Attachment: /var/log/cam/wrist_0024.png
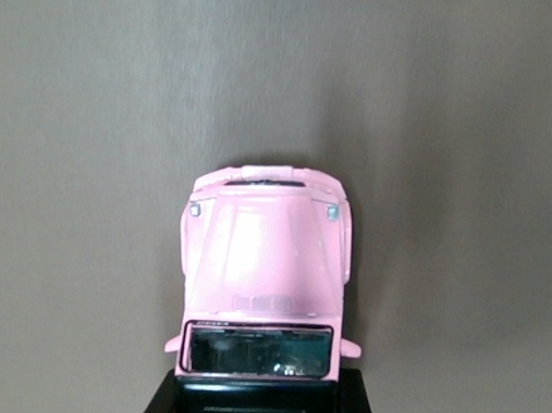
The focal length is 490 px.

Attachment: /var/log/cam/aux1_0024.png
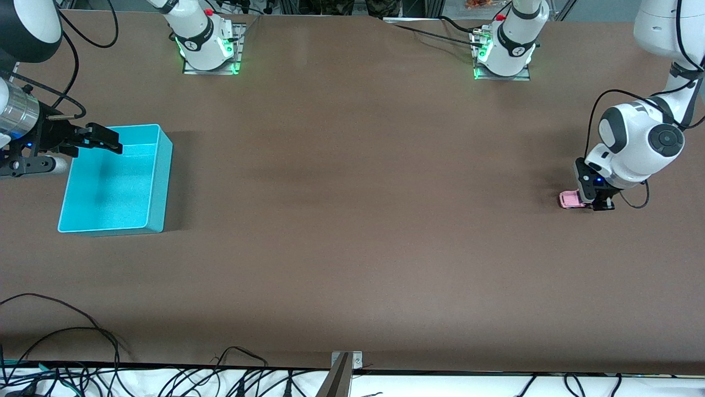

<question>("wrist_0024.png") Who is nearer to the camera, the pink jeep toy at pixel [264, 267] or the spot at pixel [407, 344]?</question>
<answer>the pink jeep toy at pixel [264, 267]</answer>
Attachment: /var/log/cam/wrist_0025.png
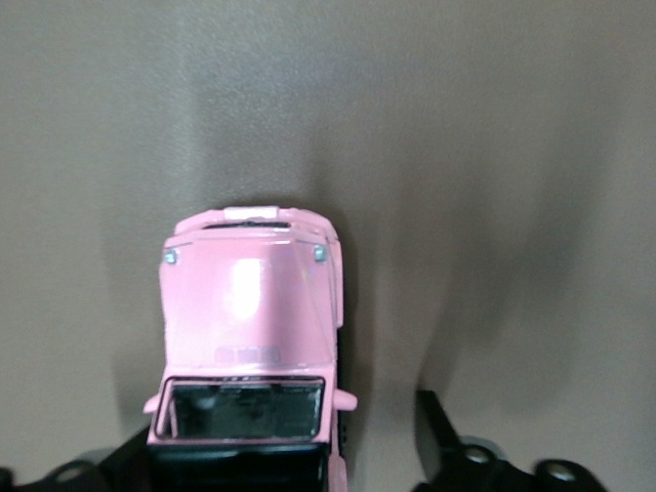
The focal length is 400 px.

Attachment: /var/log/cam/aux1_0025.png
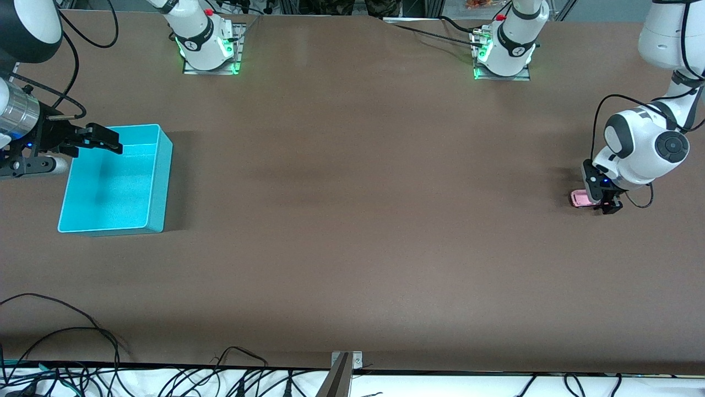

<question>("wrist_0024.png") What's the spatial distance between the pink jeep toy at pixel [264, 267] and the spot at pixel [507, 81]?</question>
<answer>9.6 cm</answer>
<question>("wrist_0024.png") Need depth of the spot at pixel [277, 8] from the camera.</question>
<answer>15.2 cm</answer>
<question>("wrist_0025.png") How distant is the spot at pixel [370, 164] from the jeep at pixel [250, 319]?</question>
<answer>6.0 cm</answer>
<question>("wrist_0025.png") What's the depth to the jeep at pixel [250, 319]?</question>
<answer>10.9 cm</answer>
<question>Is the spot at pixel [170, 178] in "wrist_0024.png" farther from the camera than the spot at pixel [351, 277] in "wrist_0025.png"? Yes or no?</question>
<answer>yes</answer>
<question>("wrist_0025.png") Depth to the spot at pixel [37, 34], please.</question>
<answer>11.7 cm</answer>
